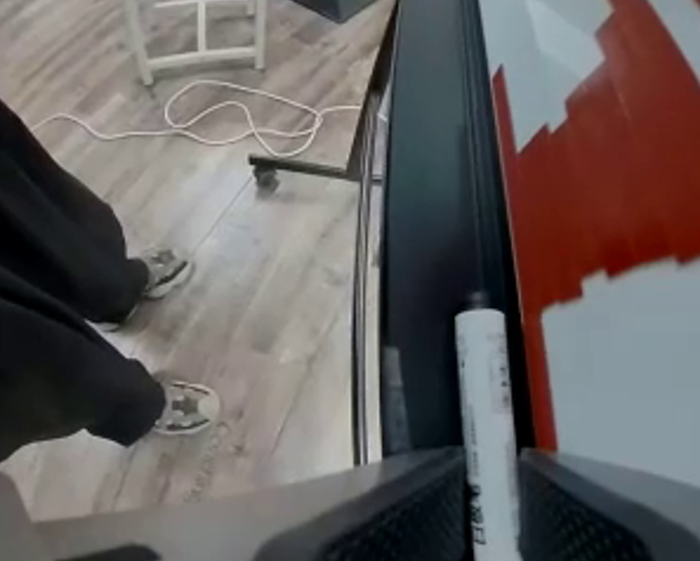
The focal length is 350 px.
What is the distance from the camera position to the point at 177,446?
84.3 centimetres

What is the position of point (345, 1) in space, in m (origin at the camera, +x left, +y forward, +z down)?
(0.108, 1.376, -1.204)

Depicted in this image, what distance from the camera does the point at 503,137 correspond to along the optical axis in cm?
14.0

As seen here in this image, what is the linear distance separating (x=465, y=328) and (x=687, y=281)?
78 millimetres

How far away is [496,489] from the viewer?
0.101m

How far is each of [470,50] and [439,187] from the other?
10.3 cm

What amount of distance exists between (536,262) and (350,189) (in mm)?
1021

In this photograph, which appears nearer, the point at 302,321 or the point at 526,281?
the point at 526,281

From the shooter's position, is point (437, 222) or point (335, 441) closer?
point (437, 222)

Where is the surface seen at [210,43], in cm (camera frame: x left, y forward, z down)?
(55.2, 120.4, -82.2)

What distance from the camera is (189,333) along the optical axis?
0.926 m

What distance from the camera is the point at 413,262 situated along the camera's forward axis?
131 millimetres

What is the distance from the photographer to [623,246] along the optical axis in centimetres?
7.0

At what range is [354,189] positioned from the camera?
3.585 ft

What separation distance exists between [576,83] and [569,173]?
3.2 centimetres

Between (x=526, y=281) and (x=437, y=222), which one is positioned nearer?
(x=526, y=281)

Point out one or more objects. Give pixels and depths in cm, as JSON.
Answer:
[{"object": "white whiteboard marker", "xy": [484, 383], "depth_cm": 10.9}, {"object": "black tray", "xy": [427, 203], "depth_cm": 14.0}]

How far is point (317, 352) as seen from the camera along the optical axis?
0.935 meters
